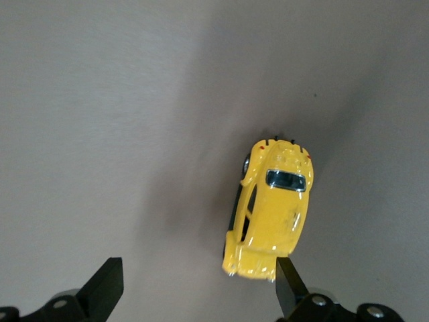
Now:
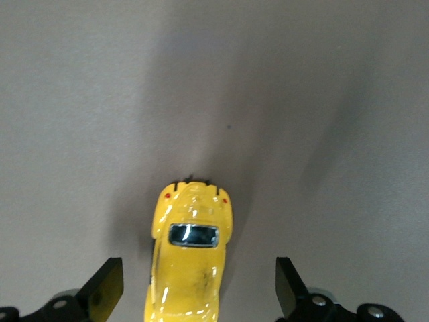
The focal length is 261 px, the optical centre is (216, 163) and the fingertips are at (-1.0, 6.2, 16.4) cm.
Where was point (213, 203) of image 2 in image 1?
[300, 158]
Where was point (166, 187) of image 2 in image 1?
[259, 142]
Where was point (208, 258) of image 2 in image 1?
[298, 200]
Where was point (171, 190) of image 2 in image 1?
[264, 144]
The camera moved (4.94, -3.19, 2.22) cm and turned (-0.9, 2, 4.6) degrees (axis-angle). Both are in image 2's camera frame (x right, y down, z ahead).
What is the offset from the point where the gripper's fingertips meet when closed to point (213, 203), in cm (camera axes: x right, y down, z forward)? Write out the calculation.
Match in image 1: (300, 158)
Lens distortion: small
Without the rotation = (300, 158) rotated by (0.9, -2, -4.6) degrees = (289, 148)
Disparity in x = 289 - 213 = 76 px
Pixels from centre = 289 - 216 = 73 px
Depth = (focal length * move right - pixels from centre * move ahead) / disparity = (261 * 4.94 - 73 * 2.22) / 76 = (1289.34 - 162.06) / 76 = 1127.28 / 76 = 14.8 cm
Right of the camera = (x - centre x) * depth / focal length = (213 - 216) * 14.8 / 261 = -0.2 cm
Down from the camera = (y - centre y) * depth / focal length = (203 - 163) * 14.8 / 261 = 2.3 cm
From the fingertips = (right, down, depth) - fingertips = (-0.2, 2.3, 14.8) - (-1.0, 6.2, 16.4) = (0.8, -3.9, -1.6) cm
Between the fingers? no
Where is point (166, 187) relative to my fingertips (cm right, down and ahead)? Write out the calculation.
Match in image 1: (259, 142)
Lens distortion: small
Without the rotation = (259, 142) rotated by (0.9, -2, -4.6) degrees = (248, 135)
Disparity in x = 248 - 166 = 82 px
Pixels from centre = 248 - 216 = 32 px
Depth = (focal length * move right - pixels from centre * move ahead) / disparity = (261 * 4.94 - 32 * 2.22) / 82 = (1289.34 - 71.04) / 82 = 1218.3 / 82 = 14.9 cm
Right of the camera = (x - centre x) * depth / focal length = (166 - 216) * 14.9 / 261 = -2.9 cm
Down from the camera = (y - centre y) * depth / focal length = (187 - 163) * 14.9 / 261 = 1.4 cm
From the fingertips = (right, down, depth) - fingertips = (-2.9, 1.4, 14.9) - (-1.0, 6.2, 16.4) = (-1.9, -4.8, -1.5) cm
Between the fingers? no
